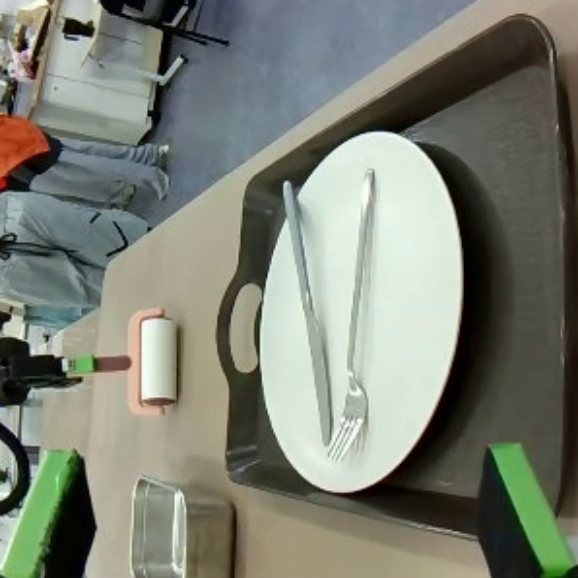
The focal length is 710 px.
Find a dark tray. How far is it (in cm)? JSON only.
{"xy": [483, 111], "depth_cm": 43.7}
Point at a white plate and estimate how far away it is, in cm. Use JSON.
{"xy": [410, 305], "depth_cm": 45.1}
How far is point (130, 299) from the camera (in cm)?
112.1
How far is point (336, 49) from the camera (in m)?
2.468
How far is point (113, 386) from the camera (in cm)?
113.4
